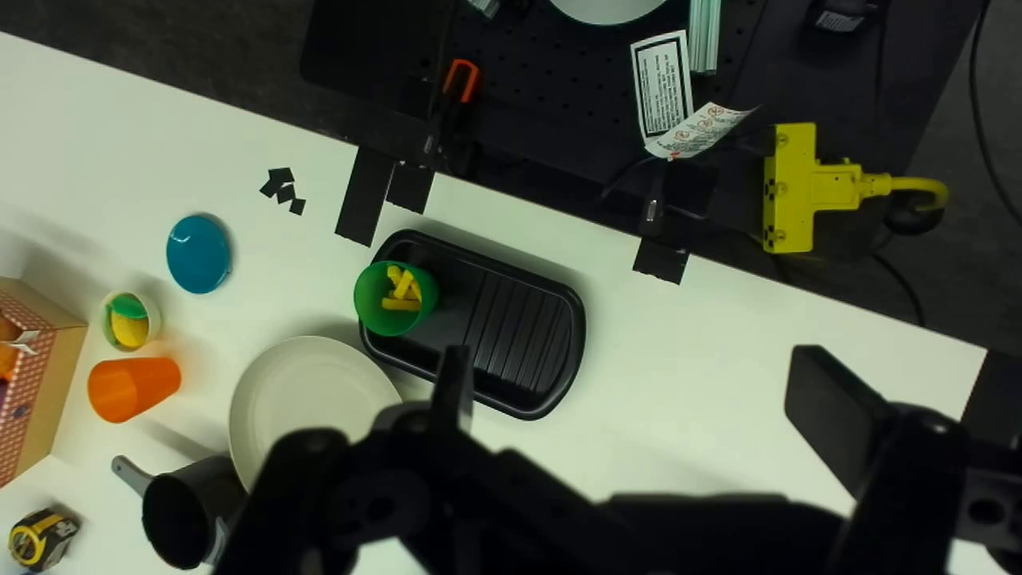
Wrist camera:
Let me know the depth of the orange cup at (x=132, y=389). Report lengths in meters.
About 0.701 meters.

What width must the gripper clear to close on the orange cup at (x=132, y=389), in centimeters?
About 6.9 centimeters.

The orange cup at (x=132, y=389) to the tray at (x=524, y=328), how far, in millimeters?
About 478 millimeters.

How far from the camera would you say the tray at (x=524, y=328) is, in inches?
About 25.1 inches.

